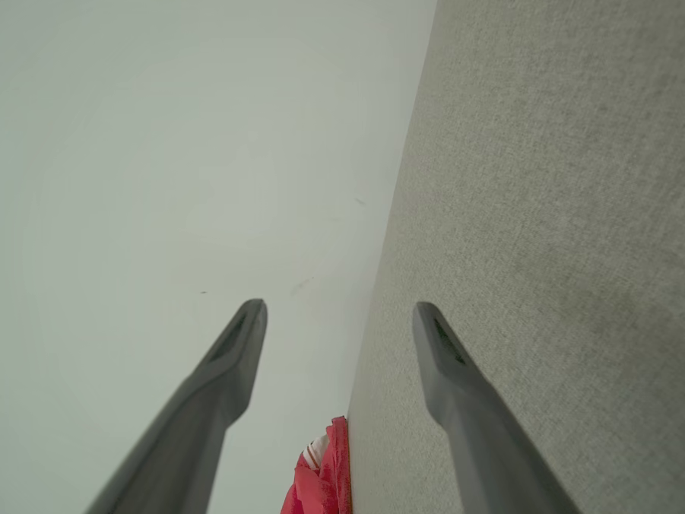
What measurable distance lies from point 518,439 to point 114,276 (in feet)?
2.167

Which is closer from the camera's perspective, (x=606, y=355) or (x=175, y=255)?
(x=606, y=355)

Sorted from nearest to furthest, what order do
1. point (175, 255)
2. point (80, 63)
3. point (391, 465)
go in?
point (391, 465) → point (80, 63) → point (175, 255)

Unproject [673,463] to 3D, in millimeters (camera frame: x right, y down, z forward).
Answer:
(88, 55, 95)

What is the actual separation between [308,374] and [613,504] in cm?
65.6

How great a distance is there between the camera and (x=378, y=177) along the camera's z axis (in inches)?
22.02

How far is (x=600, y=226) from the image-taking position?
122 mm

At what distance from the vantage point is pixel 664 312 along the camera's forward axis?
0.331 feet

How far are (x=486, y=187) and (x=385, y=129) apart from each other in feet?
1.204

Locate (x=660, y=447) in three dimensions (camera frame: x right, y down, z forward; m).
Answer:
(0.087, 0.052, 0.099)

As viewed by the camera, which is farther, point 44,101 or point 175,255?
point 175,255

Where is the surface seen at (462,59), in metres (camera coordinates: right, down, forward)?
(0.075, -0.123, 0.232)

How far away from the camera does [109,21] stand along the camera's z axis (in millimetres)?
441

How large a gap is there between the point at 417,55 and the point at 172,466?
535mm

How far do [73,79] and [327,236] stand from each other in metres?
0.393

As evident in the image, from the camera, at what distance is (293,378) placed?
73.1 cm

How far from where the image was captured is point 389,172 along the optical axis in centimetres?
55.7

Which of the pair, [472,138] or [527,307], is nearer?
[527,307]

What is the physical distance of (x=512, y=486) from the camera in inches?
2.42

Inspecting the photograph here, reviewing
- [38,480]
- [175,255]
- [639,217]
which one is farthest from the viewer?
[38,480]

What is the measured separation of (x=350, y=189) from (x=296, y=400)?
45.0cm

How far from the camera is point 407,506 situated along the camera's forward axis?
0.819ft

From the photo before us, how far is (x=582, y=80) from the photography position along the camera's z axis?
133mm
